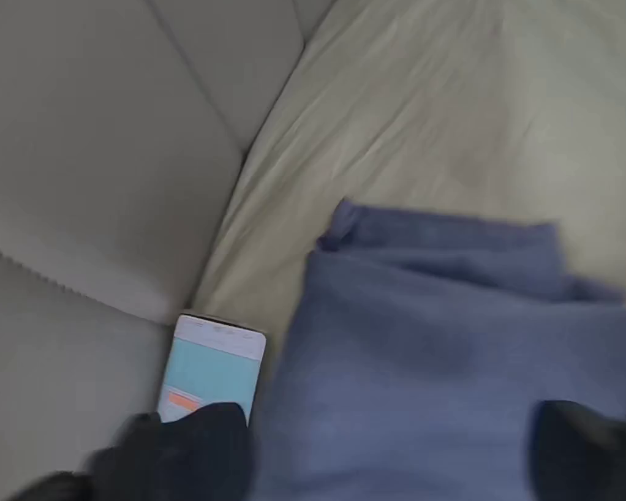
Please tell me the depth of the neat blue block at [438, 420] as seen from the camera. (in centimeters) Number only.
17.3

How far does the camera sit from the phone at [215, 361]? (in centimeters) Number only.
22.3

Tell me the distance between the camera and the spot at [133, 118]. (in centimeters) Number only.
18.3

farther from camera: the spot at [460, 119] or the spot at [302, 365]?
spot at [460, 119]

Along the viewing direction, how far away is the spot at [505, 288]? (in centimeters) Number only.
18.9

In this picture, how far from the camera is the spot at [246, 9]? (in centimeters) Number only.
24.7

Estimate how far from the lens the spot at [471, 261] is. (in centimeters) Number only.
19.9

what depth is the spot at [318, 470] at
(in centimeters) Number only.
18.0

